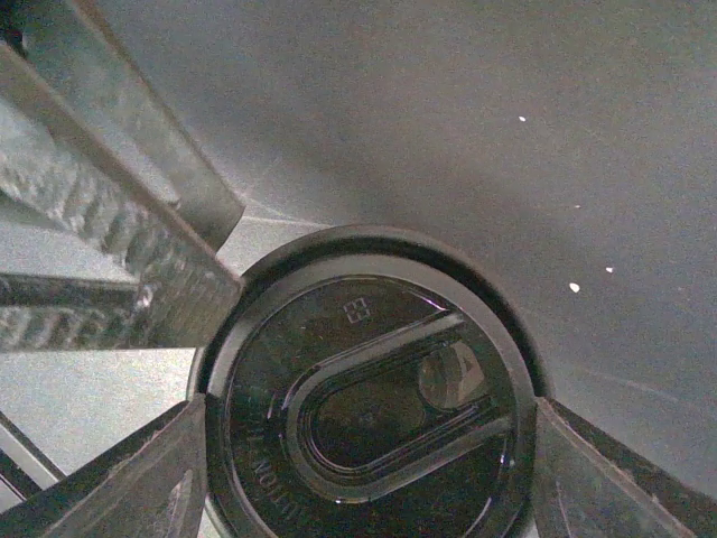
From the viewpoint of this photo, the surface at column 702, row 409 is 19 cm away.
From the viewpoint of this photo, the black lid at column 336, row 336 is 10 cm away.
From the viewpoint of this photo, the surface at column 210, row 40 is 20 cm away.
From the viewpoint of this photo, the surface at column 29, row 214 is 11 cm away.
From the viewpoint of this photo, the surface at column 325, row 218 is 20 cm away.
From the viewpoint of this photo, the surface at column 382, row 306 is 10 cm away.
